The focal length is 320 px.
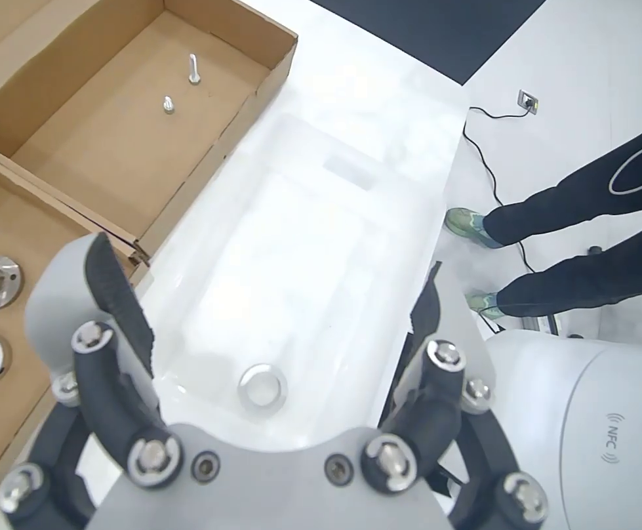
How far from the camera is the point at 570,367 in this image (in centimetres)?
32.1

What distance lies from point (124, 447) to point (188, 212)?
0.32m

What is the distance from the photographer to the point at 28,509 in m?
0.05

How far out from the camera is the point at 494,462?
2.98 inches

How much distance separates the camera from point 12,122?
0.27 metres

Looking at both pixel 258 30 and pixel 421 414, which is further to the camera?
pixel 258 30

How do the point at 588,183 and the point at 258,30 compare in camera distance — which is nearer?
the point at 258,30

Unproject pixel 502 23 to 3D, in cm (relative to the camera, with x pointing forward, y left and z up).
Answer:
(90.7, -52.8, 69.6)

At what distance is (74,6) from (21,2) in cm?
18.7

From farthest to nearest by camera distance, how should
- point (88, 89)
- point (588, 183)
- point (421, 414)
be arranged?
point (588, 183) → point (88, 89) → point (421, 414)

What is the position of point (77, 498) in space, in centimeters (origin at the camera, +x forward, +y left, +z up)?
(6.0, 5.2, -5.1)

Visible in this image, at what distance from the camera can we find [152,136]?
347 millimetres

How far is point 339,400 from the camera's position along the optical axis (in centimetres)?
34.9

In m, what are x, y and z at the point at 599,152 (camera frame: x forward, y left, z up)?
(1.919, -1.609, 0.649)

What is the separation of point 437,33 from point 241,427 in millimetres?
1218

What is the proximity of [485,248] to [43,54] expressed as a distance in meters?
1.56

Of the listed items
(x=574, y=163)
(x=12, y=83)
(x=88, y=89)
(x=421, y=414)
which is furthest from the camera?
(x=574, y=163)

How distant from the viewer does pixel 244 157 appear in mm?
382

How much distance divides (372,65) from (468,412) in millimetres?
525

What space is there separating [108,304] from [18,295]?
0.31 metres

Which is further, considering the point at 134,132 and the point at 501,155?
the point at 501,155

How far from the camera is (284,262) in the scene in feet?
1.20

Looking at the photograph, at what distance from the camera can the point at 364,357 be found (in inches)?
14.50
